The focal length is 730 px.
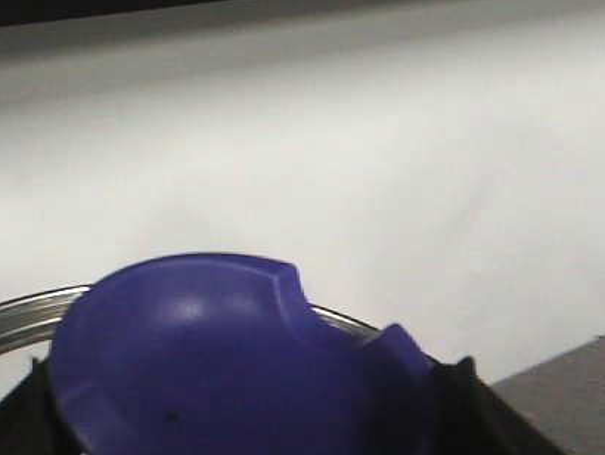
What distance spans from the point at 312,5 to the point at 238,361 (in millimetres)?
231

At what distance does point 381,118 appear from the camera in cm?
36.9

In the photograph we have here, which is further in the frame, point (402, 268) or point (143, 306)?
point (402, 268)

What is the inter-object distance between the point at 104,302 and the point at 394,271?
1.038 feet

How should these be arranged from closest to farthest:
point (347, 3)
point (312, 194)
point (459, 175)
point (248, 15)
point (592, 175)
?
1. point (248, 15)
2. point (347, 3)
3. point (312, 194)
4. point (459, 175)
5. point (592, 175)

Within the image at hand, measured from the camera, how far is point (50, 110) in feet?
0.910

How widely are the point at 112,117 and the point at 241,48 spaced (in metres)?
0.063

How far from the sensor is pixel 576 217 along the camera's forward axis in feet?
1.613

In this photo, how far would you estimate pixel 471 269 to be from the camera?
1.504 feet

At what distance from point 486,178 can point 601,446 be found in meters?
0.188

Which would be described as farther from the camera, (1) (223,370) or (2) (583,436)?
(2) (583,436)

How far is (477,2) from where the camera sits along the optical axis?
0.369m

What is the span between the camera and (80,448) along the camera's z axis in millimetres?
96

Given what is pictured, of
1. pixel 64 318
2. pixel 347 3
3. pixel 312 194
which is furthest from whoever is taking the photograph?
pixel 312 194

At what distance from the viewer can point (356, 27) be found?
337 mm

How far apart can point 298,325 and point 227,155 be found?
0.686ft

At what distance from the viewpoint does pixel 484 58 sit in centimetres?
38.9

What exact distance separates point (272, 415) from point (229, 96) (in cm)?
22.1

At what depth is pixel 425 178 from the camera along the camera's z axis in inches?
15.88

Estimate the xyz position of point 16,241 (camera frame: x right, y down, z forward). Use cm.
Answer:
(-11.7, 0.6, 29.3)

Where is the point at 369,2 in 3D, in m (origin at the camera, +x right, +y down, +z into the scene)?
(0.031, -0.104, 0.335)

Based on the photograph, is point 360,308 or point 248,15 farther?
point 360,308

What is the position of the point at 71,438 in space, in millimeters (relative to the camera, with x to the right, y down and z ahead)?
(-31, 28, 96)
